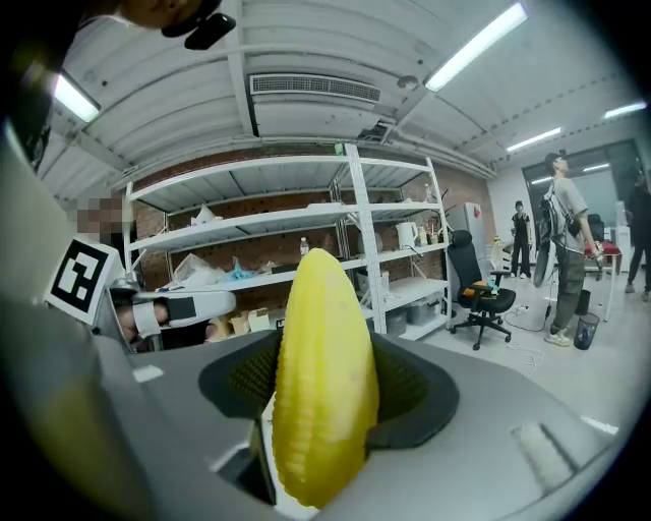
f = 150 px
(1) I'd like the distance from the camera to the office chair at pixel (463, 261).
Solution: about 1.25 m
(2) which is deeper the spot at pixel (268, 128) or the spot at pixel (213, 217)
Solution: the spot at pixel (268, 128)
(3) quick q: the spot at pixel (358, 166) farther from cam than the spot at pixel (307, 176)? Answer yes or no.
Solution: no
(4) From the camera, how far is the spot at pixel (225, 269)?
Solution: about 1.43 m
(5) How much distance separates the camera from the spot at pixel (351, 181)?
Solution: about 1.55 m
